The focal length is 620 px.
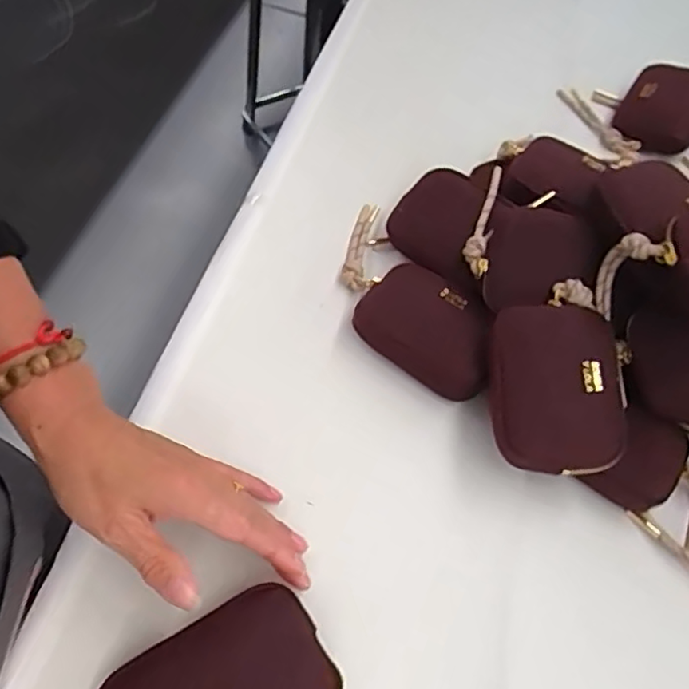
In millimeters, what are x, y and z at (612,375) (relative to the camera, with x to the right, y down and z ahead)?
(170, 20, 383)

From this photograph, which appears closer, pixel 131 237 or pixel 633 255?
pixel 633 255

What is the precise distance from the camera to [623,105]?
1.948 ft

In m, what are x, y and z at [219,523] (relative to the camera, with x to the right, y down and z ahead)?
(-0.065, 0.094, 0.324)

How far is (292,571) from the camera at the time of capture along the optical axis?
1.091 ft

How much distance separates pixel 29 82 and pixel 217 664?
182.9 cm

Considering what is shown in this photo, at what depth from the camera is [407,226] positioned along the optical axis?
48.1 centimetres

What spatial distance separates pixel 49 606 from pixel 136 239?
157.2cm

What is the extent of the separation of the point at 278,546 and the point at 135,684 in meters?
0.09

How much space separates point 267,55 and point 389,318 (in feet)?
5.54

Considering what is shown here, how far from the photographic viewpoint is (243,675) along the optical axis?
0.30 m

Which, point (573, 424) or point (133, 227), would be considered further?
point (133, 227)

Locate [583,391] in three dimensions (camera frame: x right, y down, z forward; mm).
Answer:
(152, 30, 385)

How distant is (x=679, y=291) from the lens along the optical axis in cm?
38.8

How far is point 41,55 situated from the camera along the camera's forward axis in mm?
1696

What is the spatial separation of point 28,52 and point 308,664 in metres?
1.86

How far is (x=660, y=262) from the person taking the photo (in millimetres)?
389

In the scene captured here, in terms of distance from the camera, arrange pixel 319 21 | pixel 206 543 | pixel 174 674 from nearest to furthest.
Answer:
pixel 174 674
pixel 206 543
pixel 319 21

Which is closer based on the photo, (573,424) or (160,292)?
(573,424)

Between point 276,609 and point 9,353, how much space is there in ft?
0.61

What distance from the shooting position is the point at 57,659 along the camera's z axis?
0.34 meters

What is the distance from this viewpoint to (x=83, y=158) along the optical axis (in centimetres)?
176.0

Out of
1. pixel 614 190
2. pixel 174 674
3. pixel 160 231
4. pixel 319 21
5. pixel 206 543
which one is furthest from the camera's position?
pixel 160 231
